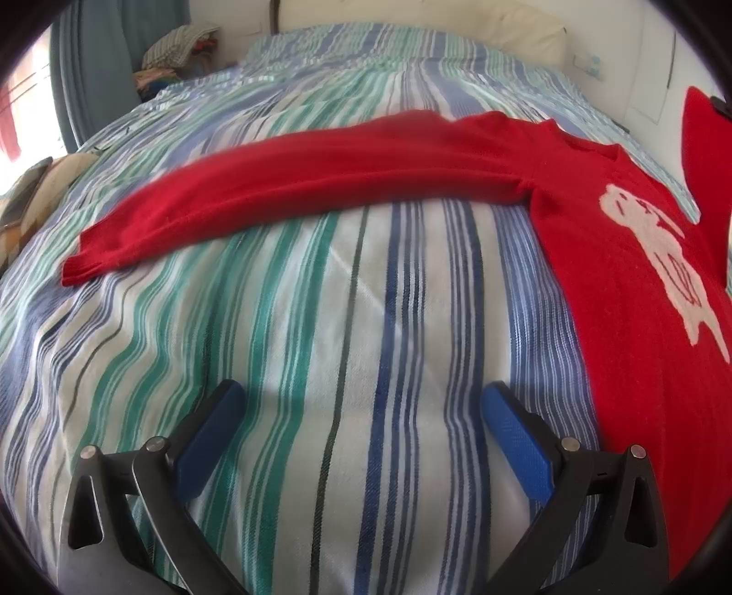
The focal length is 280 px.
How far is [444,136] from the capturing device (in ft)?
0.599

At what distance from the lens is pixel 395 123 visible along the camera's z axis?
0.185 metres

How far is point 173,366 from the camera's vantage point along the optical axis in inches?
3.29

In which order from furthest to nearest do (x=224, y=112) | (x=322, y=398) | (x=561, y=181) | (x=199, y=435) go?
(x=224, y=112) > (x=561, y=181) > (x=322, y=398) > (x=199, y=435)

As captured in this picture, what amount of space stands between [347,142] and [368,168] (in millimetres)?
37

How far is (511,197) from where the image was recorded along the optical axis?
0.488 ft

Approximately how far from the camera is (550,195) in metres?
0.149

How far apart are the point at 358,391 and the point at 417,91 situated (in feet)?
1.372

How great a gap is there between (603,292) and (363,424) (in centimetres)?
13.4

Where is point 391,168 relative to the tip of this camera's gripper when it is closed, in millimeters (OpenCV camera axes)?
(17, -114, 21)

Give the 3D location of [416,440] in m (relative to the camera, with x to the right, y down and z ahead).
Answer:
(0.016, 0.040, 0.074)

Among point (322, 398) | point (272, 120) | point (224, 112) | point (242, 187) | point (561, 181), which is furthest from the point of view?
point (224, 112)

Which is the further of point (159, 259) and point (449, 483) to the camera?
point (159, 259)

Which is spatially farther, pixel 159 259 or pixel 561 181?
pixel 561 181

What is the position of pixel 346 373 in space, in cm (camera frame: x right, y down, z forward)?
(-0.5, 2.2, 8.6)

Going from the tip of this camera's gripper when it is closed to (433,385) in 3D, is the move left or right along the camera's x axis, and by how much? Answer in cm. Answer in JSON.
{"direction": "right", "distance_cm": 2.3}

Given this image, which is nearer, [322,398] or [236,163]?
[322,398]

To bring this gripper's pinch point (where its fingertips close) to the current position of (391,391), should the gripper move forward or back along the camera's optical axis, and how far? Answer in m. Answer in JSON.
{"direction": "back", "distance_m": 0.047}

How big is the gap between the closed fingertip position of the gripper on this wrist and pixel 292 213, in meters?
0.087

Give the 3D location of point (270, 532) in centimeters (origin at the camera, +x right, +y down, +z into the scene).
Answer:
(-2.6, 6.5, 5.7)

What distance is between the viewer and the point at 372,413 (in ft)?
0.259

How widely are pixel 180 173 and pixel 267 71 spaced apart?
31.00 inches

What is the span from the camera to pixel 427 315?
100 millimetres

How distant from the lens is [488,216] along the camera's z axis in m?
0.142

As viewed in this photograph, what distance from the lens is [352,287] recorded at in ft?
0.348

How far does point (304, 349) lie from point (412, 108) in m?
0.288

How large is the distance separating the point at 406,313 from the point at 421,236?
44mm
